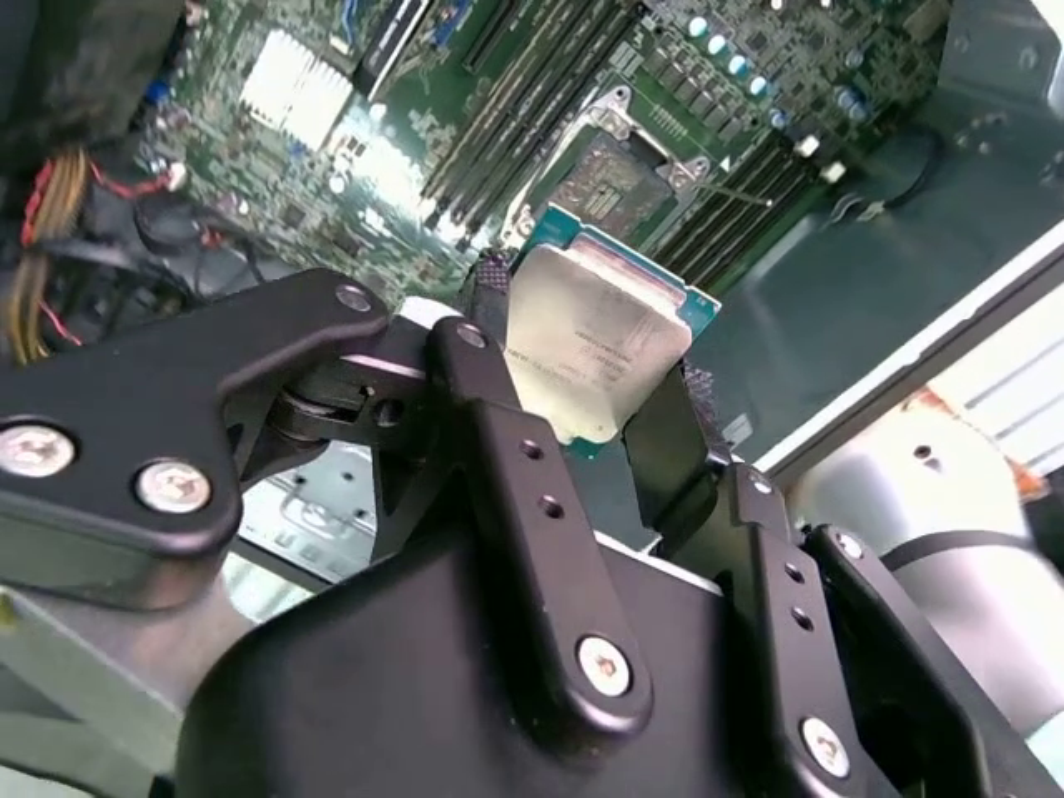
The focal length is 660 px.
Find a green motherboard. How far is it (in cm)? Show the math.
Position in the image: (389, 137)
Opposite edges: (143, 150), (868, 150)
Apparent span = 868 - 143 = 725 px
Physical span: about 38.5 cm
Distance = focal length * physical span / apparent span = 660 * 38.5 / 725 = 35.0 cm
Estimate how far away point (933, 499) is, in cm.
40.1
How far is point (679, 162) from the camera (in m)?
0.342
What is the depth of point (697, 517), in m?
0.121
